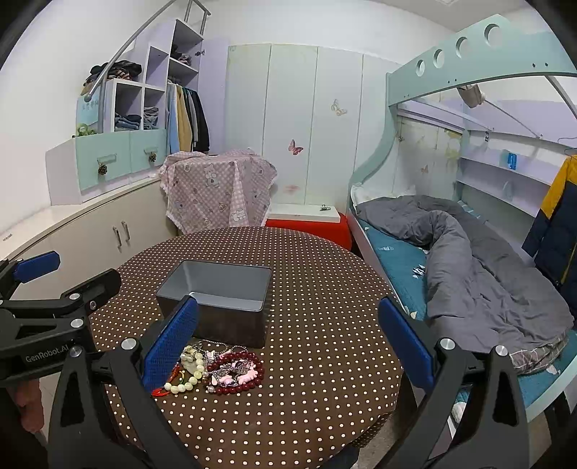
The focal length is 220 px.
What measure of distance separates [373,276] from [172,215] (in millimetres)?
1189

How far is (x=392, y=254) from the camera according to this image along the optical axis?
107.6cm

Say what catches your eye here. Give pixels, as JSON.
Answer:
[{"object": "grey quilt", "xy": [480, 260]}]

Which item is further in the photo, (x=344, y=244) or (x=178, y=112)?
(x=344, y=244)

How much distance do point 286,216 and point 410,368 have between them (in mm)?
1620

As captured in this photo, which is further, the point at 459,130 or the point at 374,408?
the point at 459,130

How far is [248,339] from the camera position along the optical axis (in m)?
0.250

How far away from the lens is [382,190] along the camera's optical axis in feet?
5.965

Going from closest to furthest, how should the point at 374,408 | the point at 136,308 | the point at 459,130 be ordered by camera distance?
1. the point at 374,408
2. the point at 136,308
3. the point at 459,130

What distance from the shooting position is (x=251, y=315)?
0.763ft

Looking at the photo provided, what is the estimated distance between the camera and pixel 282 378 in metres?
0.218

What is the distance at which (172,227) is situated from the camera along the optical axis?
1.285 metres

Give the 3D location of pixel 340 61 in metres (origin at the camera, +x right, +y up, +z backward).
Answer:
(0.439, 1.439, -1.404)

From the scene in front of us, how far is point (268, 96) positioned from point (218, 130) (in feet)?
1.623

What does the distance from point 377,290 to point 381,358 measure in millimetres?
154

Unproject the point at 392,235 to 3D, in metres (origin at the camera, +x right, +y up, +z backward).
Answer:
(0.645, -0.001, -1.265)

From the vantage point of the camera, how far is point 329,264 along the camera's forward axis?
1.496ft

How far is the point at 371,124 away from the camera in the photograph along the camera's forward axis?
5.286 ft
